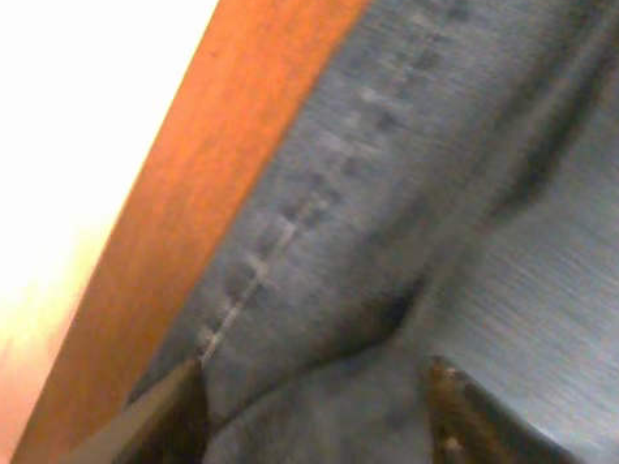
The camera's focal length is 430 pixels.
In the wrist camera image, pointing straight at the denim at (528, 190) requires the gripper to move up.
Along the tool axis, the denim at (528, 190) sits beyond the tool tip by 8 cm.
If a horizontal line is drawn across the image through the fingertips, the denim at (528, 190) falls above it.
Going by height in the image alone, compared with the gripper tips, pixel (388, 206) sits higher.
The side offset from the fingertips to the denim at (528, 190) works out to 8 cm right.
